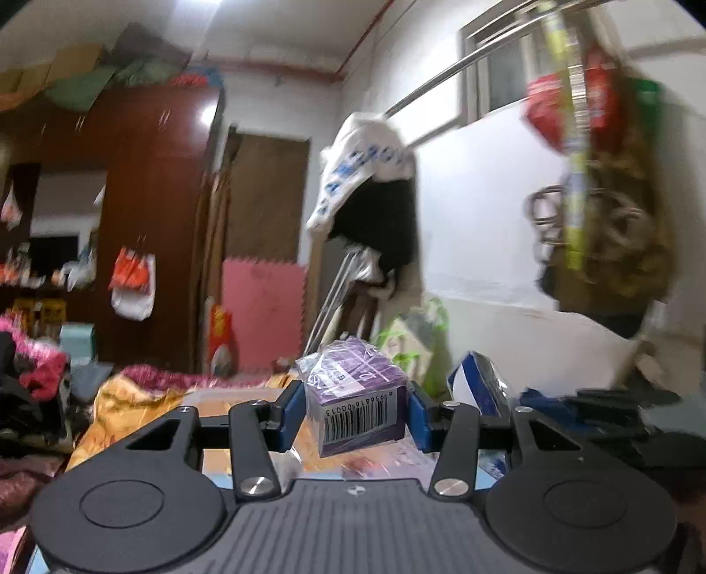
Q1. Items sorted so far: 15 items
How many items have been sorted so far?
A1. 15 items

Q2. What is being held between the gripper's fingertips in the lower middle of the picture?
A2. It is a small purple box with a barcode, in shiny clear wrapping.

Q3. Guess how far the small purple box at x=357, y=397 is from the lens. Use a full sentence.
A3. From where the picture was taken, the small purple box at x=357, y=397 is about 0.4 feet away.

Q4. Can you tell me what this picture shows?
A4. A gripper holds a small packaged item in a cluttered, high-ceilinged room with a dark wooden wardrobe, hanging bags and piles of cloth.

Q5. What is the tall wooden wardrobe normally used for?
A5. Storing clothes and belongings

